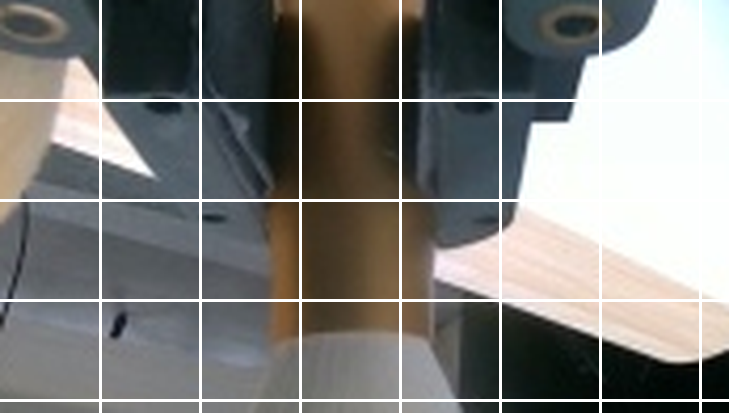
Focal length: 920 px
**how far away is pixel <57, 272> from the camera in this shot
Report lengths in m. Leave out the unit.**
1.738

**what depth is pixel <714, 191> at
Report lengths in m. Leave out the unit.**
0.399

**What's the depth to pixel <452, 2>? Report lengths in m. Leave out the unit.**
0.075

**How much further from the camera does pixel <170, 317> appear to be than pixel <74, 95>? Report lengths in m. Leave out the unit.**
1.575

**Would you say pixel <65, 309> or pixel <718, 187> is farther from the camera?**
pixel <65, 309>

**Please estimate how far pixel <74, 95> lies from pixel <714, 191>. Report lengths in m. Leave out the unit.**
0.272

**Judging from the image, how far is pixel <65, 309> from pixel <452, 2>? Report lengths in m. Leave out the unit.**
1.891

